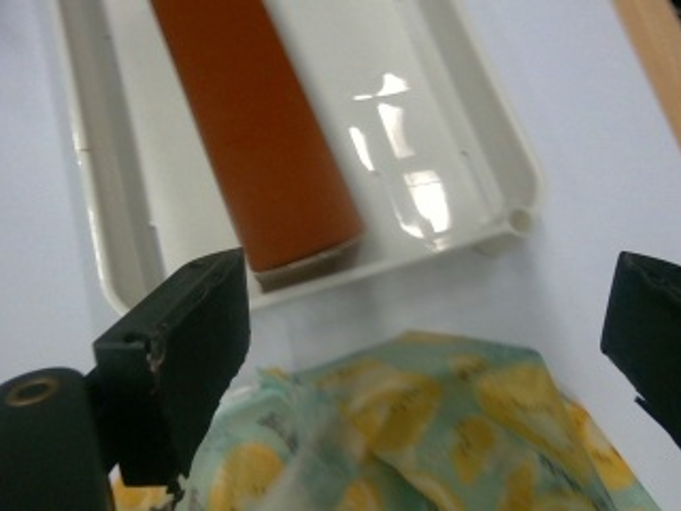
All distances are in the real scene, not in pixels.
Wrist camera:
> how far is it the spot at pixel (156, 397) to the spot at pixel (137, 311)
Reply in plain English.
approx 14 mm
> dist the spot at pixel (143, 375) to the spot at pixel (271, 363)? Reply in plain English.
roughly 164 mm
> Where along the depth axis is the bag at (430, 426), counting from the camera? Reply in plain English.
Its depth is about 191 mm.
